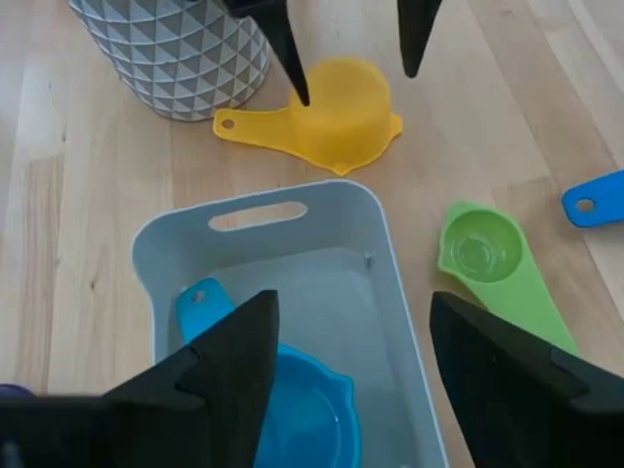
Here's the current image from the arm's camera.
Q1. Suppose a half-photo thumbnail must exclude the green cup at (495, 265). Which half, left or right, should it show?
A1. left

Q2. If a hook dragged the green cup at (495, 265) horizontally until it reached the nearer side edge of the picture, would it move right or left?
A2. right

